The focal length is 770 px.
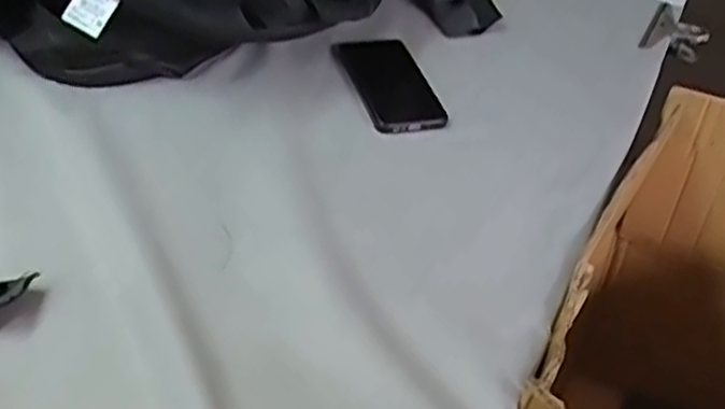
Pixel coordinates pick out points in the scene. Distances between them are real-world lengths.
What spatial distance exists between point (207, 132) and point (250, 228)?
14.8 cm

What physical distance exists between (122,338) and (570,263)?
0.352 m

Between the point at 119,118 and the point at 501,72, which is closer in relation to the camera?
the point at 119,118

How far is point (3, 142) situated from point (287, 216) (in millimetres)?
267

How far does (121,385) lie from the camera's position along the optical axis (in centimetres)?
51.5

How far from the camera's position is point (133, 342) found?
0.538 meters

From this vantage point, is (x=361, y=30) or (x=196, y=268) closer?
(x=196, y=268)

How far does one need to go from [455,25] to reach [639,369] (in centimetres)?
59.7

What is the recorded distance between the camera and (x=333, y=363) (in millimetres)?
538

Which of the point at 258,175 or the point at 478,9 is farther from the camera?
the point at 478,9

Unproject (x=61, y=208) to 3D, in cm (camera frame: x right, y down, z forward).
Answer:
(-24.5, 0.3, 63.1)

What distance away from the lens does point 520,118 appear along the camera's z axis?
1.161m

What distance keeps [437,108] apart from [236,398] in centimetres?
38.9

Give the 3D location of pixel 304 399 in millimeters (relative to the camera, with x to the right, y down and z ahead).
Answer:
(-38, 130, 518)

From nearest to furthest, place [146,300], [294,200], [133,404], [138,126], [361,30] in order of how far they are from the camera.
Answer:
[133,404] < [146,300] < [294,200] < [138,126] < [361,30]

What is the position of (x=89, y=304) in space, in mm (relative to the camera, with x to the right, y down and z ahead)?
(-199, 73, 566)

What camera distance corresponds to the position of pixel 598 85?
3.242ft

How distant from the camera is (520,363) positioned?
0.560 metres

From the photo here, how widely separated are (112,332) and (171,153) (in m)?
0.204

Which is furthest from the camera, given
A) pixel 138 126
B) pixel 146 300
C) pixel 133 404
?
pixel 138 126

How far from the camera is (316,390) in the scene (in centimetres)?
52.4

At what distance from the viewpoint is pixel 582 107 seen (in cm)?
103.2

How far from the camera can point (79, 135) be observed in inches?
27.46
